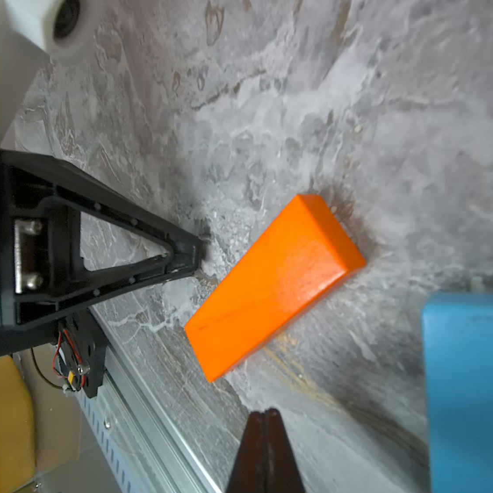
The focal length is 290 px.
Edge to edge, the loose orange block @ (277, 282) spans 0.029 m.
Along the camera's viewing axis, the loose orange block @ (277, 282) is 0.103 m out.
